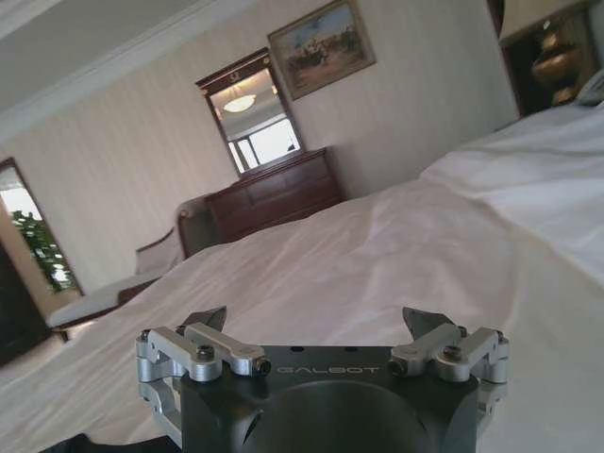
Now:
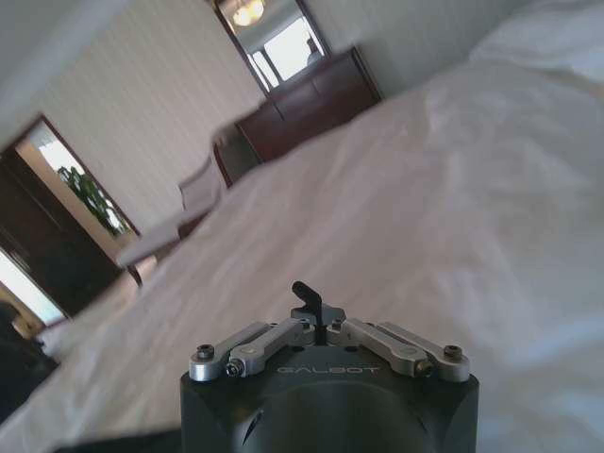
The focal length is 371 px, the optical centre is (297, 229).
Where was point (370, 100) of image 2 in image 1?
[336, 199]
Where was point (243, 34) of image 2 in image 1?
[229, 123]
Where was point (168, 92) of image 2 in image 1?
[146, 161]
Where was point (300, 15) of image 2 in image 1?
[285, 115]
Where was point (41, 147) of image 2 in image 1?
[2, 191]
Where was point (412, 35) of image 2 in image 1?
[381, 149]
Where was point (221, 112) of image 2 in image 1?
[194, 187]
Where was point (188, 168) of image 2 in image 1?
[150, 235]
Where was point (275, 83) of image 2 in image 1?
[250, 169]
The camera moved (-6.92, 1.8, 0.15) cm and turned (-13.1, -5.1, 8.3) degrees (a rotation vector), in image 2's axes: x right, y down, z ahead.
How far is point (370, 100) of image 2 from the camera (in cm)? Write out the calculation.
Same point in image 1: (336, 199)
Lens distortion: small
With the camera's turn undone = (336, 199) rotated by (13.1, 5.1, -8.3) degrees = (361, 101)
Disparity in x = 361 - 370 = -9 px, too small to triangulate
Estimated depth ≈ 281.9 cm
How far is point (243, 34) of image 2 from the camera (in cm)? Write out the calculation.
Same point in image 1: (229, 123)
Lens distortion: small
With the camera's turn undone = (229, 123) rotated by (13.1, 5.1, -8.3) degrees = (236, 36)
Disparity in x = 236 - 243 = -7 px, too small to triangulate
Estimated depth ≈ 318.8 cm
